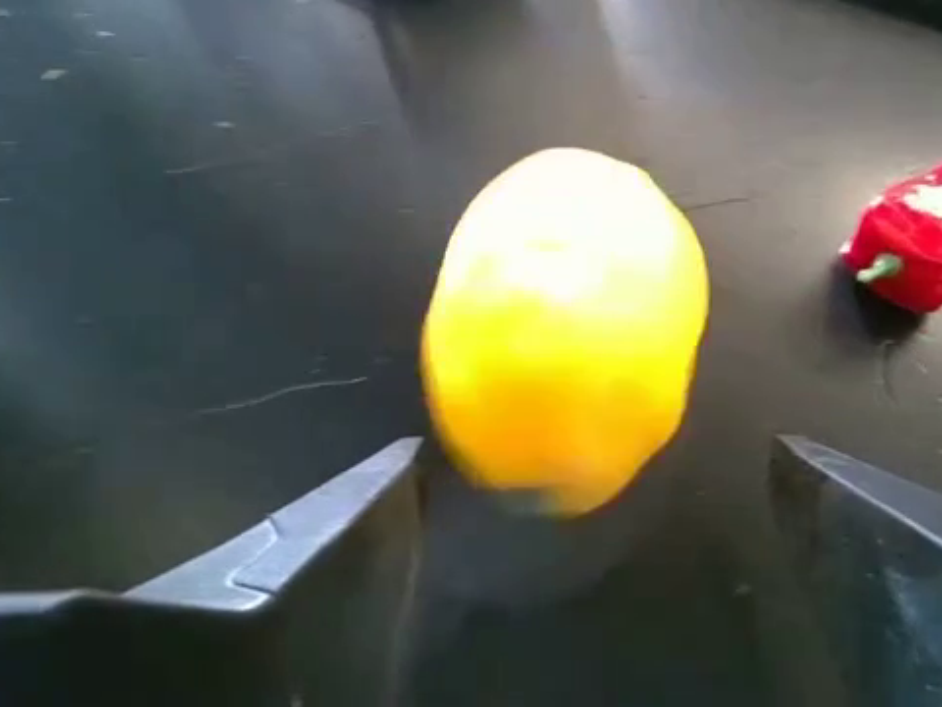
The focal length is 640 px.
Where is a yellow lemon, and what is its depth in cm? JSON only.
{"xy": [566, 313], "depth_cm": 9.1}
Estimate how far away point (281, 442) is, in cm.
13.3
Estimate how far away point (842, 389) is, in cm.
14.3
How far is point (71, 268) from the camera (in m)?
0.159
